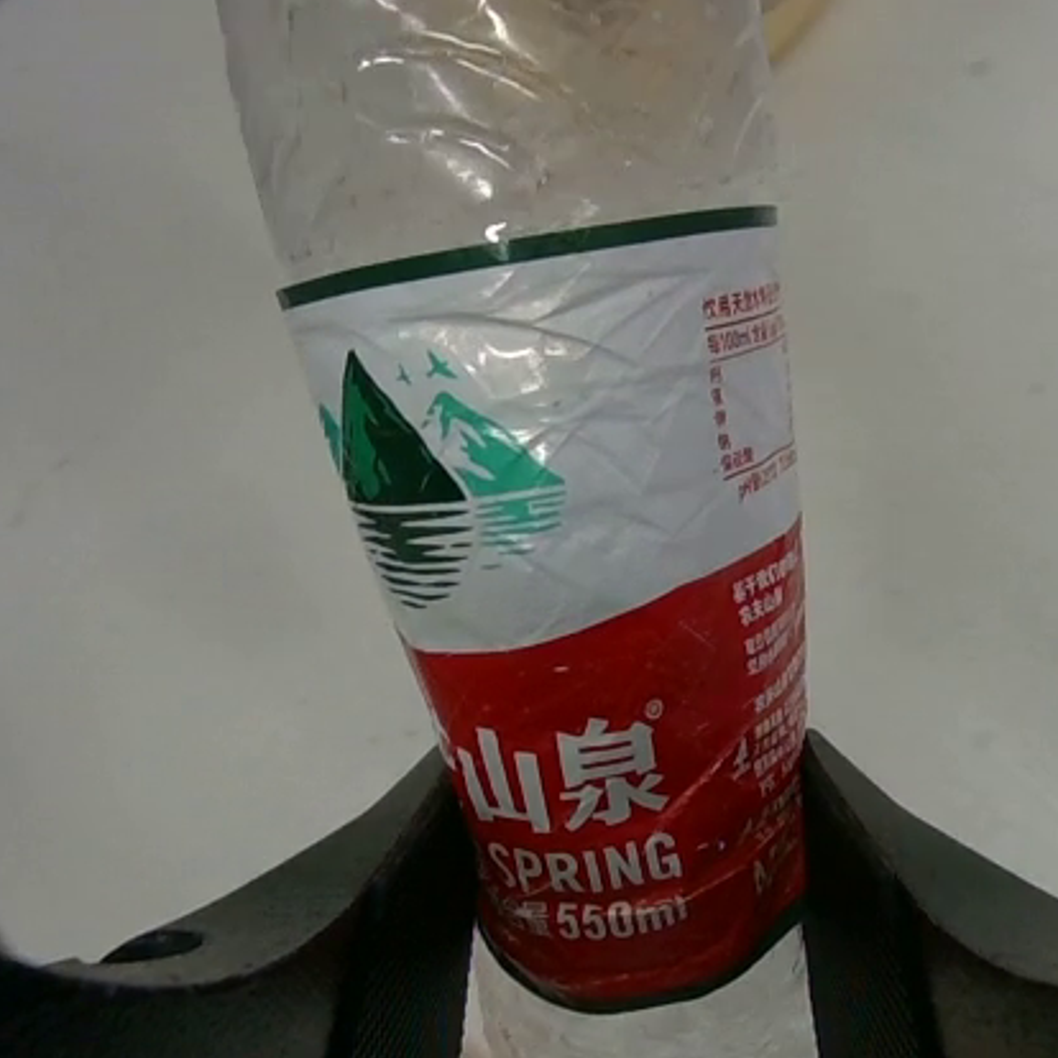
width (the red-label): 4 centimetres.
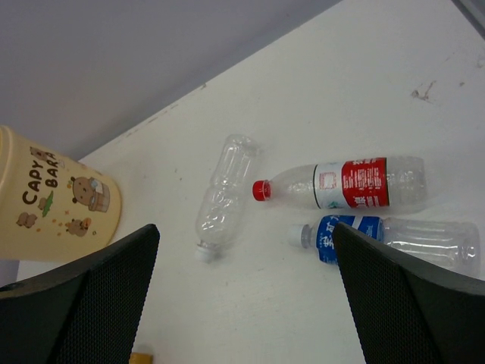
width (the bottle at (392, 181)): 6 centimetres.
